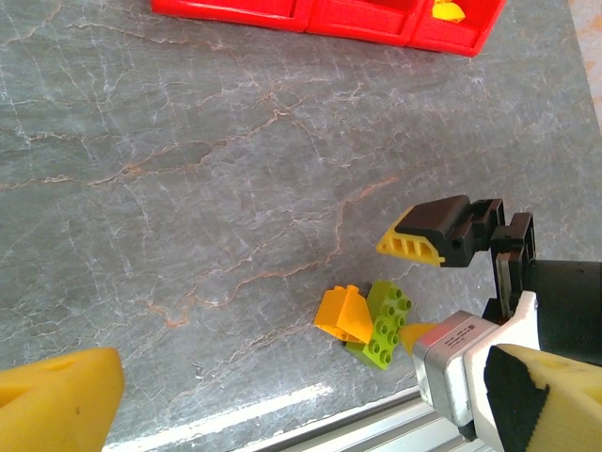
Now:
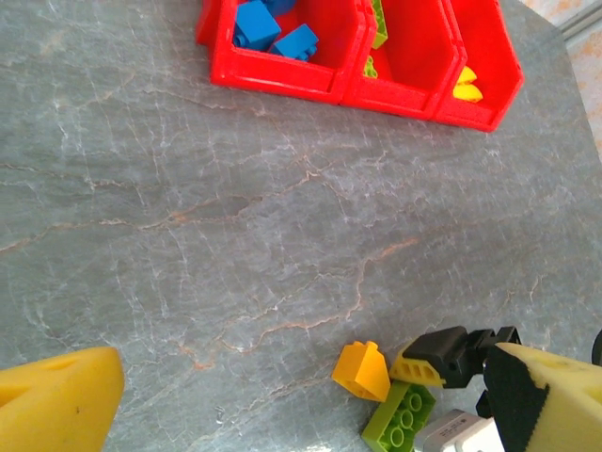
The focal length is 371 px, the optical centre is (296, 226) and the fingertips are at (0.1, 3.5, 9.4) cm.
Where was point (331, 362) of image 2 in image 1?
[312, 308]
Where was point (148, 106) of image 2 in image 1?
[83, 44]
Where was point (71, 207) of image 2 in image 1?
[6, 166]
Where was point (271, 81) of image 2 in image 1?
[224, 6]
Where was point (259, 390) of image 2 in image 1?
[238, 342]
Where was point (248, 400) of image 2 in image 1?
[228, 353]
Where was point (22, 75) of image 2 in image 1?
out of view
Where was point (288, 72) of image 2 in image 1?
out of view
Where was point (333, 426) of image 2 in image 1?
[318, 370]
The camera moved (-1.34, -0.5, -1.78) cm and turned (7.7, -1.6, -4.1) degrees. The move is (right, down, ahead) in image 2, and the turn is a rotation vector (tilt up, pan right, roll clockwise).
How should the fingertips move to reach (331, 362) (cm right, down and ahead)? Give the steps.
Match in image 1: (312, 308)
Lens distortion: small
Corrected for the turn = (312, 308) rotated by (-7.7, 1.6, 4.1) degrees = (315, 364)
Disparity in x = 315 - 331 = -16 px
Pixels from centre = 315 - 296 = 19 px
Depth = (focal length × move right - pixels from centre × move ahead) / disparity = (371 × (-1.34) - 19 × (-1.78)) / (-16) = (-497.14 - (-33.82)) / (-16) = -463.32 / (-16) = 29.0 cm
Right of the camera = (x - centre x) × depth / focal length = (331 - 296) × 29.0 / 371 = 2.7 cm
Down from the camera = (y - centre y) × depth / focal length = (362 - 226) × 29.0 / 371 = 10.6 cm
From the fingertips = (right, down, depth) - fingertips = (2.7, 10.6, 29.0) - (0.1, 3.5, 9.4) = (2.6, 7.1, 19.6) cm
Between the fingers? no
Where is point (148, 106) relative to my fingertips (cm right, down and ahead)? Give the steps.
Match in image 1: (83, 44)
Lens distortion: small
Corrected for the turn = (83, 44) rotated by (-7.7, 1.6, 4.1) degrees = (119, 91)
Disparity in x = 119 - 148 = -29 px
Pixels from centre = 119 - 296 = -177 px
Depth = (focal length × move right - pixels from centre × move ahead) / disparity = (371 × (-1.34) - (-177) × (-1.78)) / (-29) = (-497.14 - 315.06) / (-29) = -812.2 / (-29) = 28.0 cm
Right of the camera = (x - centre x) × depth / focal length = (148 - 296) × 28.0 / 371 = -11.2 cm
Down from the camera = (y - centre y) × depth / focal length = (106 - 226) × 28.0 / 371 = -9.1 cm
From the fingertips = (right, down, depth) - fingertips = (-11.2, -9.1, 28.0) - (0.1, 3.5, 9.4) = (-11.3, -12.6, 18.6) cm
Between the fingers? no
